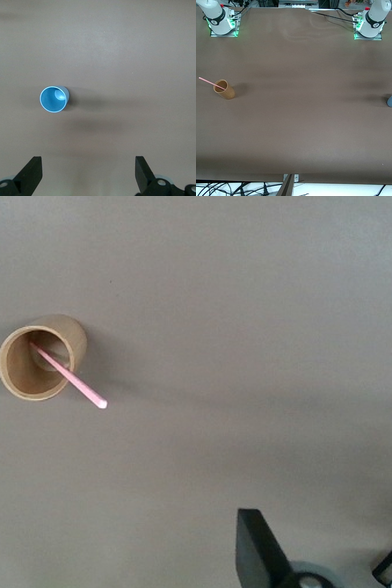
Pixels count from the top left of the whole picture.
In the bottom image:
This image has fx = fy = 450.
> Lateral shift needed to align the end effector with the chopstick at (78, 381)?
left 45 millimetres
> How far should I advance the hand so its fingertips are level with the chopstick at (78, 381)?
275 millimetres
